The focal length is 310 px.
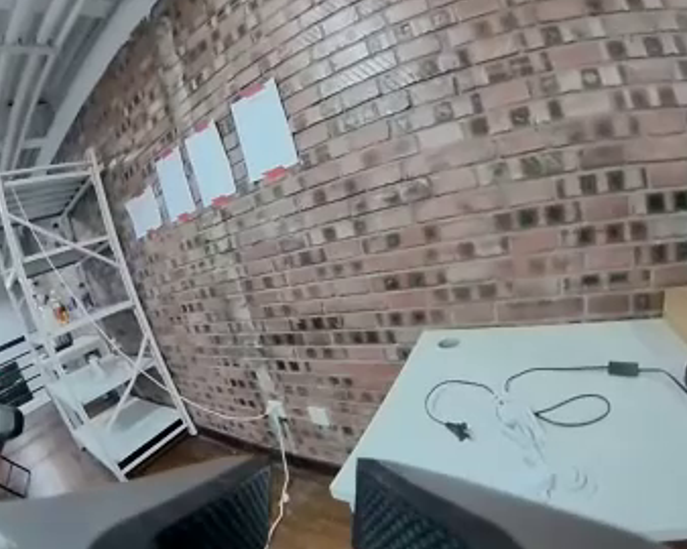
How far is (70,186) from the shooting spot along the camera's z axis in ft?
4.954

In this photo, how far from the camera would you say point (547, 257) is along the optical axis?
0.713m

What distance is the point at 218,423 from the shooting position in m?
1.628

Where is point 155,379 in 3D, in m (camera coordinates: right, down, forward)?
(-1.290, 0.708, 1.801)

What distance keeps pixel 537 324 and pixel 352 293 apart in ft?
1.810

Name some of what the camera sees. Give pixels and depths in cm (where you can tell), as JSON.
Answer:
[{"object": "thin black cable", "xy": [574, 405]}, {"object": "brick wall", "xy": [521, 98], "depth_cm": 64.8}]

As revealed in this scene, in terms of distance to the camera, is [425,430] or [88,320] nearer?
[425,430]

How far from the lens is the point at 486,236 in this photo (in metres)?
0.770

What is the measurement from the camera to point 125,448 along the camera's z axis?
56.88 inches

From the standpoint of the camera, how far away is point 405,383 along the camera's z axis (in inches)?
25.80

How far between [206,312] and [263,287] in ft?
1.392

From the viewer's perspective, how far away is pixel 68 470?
146.4cm

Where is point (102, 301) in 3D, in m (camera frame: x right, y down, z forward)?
(-1.875, 0.182, 1.977)

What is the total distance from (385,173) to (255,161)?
469 millimetres

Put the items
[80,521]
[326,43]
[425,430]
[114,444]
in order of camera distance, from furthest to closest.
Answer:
1. [114,444]
2. [326,43]
3. [425,430]
4. [80,521]

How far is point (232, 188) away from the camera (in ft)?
3.595

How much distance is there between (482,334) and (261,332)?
848 millimetres
